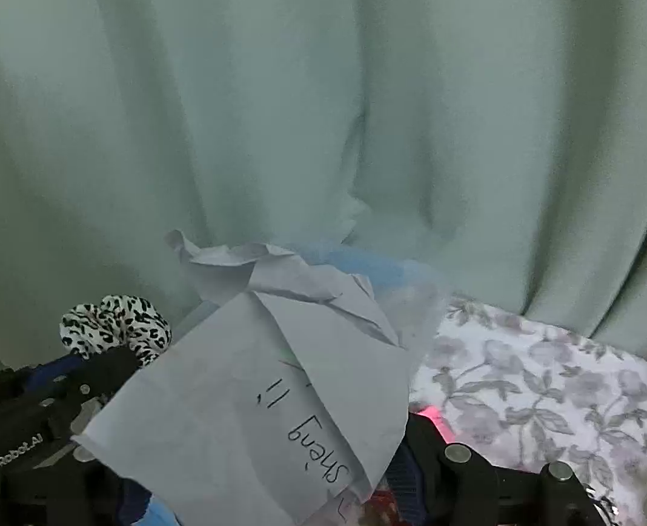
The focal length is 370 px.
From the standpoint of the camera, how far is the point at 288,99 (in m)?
0.404

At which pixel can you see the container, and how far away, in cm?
[407, 279], 36.3 cm

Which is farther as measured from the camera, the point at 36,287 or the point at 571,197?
the point at 571,197

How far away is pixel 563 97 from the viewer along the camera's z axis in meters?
0.300

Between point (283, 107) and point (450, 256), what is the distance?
0.283m

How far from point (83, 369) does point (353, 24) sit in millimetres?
431

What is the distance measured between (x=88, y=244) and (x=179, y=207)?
0.120 metres

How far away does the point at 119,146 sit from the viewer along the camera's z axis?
12.26 inches

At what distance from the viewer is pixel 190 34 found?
13.89 inches

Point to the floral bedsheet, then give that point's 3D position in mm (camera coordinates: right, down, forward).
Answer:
(534, 388), at (271, 150, 395)

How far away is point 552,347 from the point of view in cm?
43.4

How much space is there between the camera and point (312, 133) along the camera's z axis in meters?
0.442

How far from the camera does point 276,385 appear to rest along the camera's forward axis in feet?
0.259

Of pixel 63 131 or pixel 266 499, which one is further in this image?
pixel 63 131

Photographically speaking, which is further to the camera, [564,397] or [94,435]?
[564,397]

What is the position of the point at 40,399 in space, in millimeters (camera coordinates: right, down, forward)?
(-106, 52, 104)

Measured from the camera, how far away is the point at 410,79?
1.132 feet

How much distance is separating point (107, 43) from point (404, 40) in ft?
0.919

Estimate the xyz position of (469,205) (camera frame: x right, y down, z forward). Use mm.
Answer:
(172, -67, 409)
